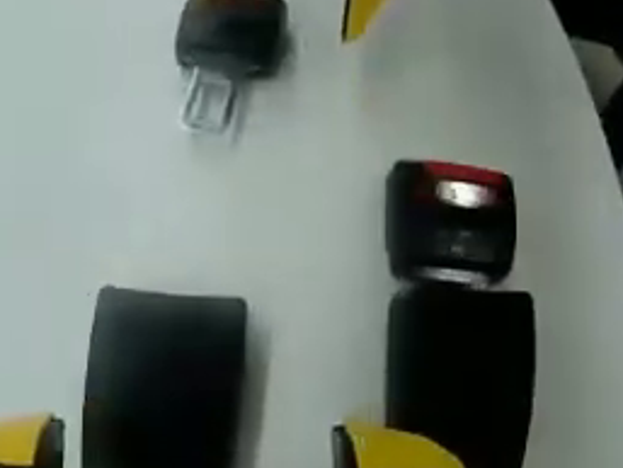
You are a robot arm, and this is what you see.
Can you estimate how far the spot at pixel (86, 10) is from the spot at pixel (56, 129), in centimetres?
Best guess: 8.6 cm.

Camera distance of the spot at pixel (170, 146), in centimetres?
Roughly 21.5 cm from the viewpoint.

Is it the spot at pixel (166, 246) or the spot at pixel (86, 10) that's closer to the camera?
the spot at pixel (166, 246)

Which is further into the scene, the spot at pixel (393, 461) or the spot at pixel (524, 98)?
The spot at pixel (524, 98), by depth.

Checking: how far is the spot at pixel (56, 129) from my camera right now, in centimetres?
It's about 21.1 cm away.

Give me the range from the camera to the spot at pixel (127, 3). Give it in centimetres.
It's roughly 25.2 cm from the lens.

